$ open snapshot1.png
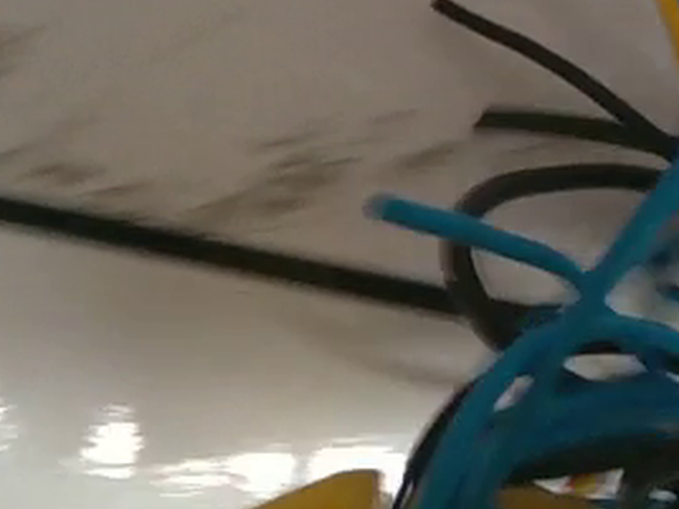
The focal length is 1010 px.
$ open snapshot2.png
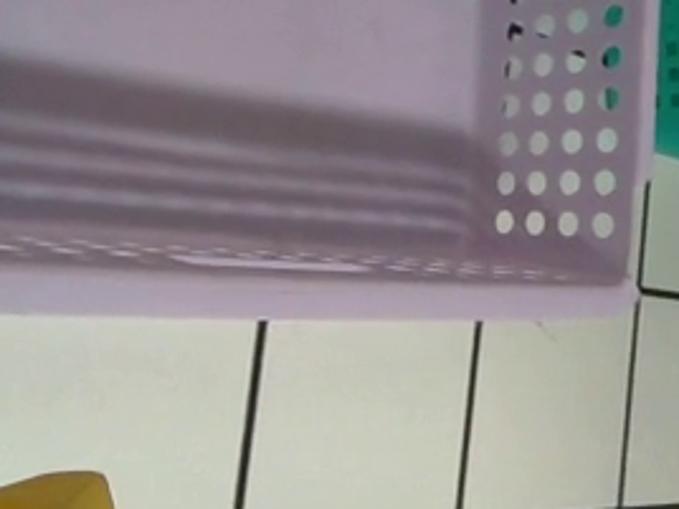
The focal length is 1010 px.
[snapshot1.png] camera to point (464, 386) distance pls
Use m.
0.120 meters
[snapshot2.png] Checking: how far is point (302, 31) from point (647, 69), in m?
0.119 meters
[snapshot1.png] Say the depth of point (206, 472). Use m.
0.126 meters
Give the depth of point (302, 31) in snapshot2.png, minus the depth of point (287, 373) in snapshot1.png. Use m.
0.221 meters
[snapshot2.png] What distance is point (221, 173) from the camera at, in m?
0.329 meters
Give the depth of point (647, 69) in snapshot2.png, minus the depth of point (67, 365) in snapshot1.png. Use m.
0.211 meters
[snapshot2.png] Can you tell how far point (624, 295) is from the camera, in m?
0.325 meters
